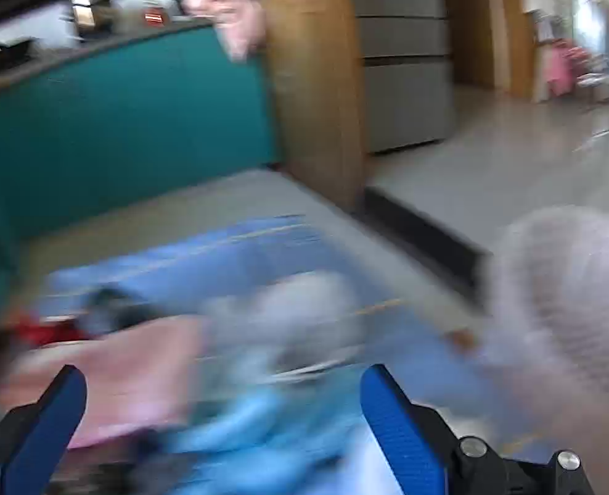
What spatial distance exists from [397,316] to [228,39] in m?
1.510

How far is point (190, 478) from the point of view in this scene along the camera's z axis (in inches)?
6.34

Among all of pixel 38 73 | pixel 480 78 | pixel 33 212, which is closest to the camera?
pixel 38 73

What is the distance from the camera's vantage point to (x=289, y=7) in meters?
1.233

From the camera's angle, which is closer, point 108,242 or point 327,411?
point 327,411

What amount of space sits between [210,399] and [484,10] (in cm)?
478.2

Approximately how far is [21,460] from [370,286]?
0.293 m

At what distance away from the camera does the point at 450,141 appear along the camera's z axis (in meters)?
2.145

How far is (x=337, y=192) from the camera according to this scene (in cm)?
143.9

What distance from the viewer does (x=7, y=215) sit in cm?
120.2

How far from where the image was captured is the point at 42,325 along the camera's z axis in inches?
10.19

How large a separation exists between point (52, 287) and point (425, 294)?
873 millimetres

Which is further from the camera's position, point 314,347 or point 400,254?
point 400,254

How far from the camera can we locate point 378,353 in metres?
0.257

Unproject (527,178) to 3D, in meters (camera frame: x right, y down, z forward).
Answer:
(1.127, -0.343, 1.631)

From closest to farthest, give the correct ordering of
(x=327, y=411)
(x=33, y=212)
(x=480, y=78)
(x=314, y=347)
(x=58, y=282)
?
(x=327, y=411)
(x=314, y=347)
(x=58, y=282)
(x=33, y=212)
(x=480, y=78)

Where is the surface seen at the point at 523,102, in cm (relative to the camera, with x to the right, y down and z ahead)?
(237.7, -149.2, 329.1)

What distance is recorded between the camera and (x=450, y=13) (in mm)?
3829

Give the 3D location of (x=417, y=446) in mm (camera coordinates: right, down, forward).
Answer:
(28, 44, 76)

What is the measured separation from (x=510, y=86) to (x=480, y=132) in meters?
1.997

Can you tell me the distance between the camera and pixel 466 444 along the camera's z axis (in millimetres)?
74

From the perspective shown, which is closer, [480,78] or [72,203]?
[72,203]

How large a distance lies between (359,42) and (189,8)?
30.96 inches
